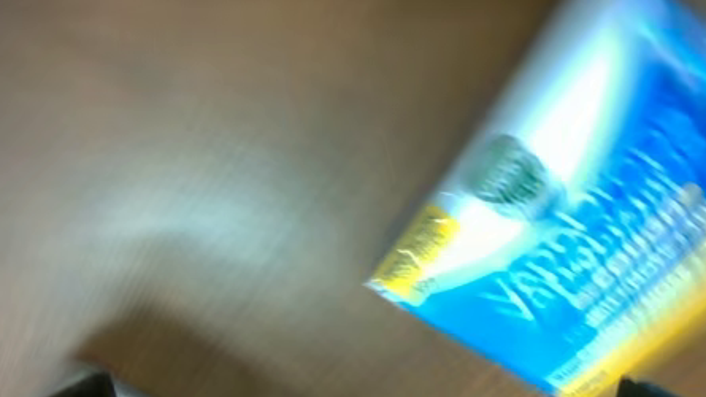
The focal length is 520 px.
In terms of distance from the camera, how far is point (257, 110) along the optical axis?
0.581 feet

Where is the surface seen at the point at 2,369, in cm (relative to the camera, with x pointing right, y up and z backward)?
(-18.0, -8.8, -27.1)

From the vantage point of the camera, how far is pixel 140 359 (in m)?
0.244

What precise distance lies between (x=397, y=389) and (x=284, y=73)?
137 mm

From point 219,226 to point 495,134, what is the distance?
11.4 cm

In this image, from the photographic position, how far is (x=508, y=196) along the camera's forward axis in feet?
0.459

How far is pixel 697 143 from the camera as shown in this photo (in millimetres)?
123

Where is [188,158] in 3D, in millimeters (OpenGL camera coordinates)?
(-60, 15, -192)

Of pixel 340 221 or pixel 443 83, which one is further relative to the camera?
pixel 340 221

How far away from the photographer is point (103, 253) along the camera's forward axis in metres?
0.221

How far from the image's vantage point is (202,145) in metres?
0.188

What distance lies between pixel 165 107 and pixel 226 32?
3.7 centimetres

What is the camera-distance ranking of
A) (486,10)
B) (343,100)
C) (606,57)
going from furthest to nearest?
(343,100), (486,10), (606,57)

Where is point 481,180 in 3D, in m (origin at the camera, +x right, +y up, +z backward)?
(0.036, 0.005, -0.141)

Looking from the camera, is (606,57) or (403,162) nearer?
(606,57)

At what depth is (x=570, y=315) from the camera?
5.92 inches

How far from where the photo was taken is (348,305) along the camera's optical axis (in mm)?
203

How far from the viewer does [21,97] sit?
0.647ft

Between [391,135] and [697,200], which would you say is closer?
[697,200]

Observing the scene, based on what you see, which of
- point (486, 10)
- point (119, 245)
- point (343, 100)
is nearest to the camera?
point (486, 10)

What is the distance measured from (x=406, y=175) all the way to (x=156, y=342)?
144 mm

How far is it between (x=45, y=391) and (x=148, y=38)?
7.96 inches

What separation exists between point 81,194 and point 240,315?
80 mm
